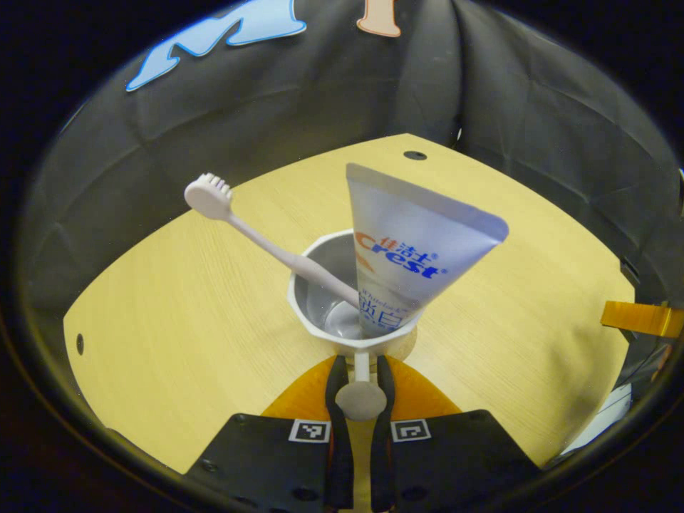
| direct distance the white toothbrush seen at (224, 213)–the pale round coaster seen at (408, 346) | 20.7 cm. |
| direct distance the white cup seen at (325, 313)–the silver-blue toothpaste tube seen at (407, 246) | 13.3 cm. |
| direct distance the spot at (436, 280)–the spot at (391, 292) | 2.0 cm. |
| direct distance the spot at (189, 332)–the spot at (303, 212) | 26.5 cm. |
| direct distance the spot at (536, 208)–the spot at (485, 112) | 46.7 cm. |
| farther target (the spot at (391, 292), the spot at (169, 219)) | The spot at (169, 219). |
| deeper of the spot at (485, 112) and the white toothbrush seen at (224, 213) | The spot at (485, 112). |
